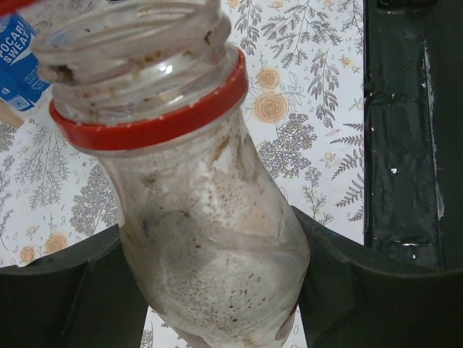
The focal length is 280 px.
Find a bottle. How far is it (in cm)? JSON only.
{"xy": [22, 86], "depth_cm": 26.4}
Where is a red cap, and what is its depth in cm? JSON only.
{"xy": [172, 130], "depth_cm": 6.1}
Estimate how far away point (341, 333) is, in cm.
7.8
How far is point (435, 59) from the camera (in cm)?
33.2
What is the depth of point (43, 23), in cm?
45.6
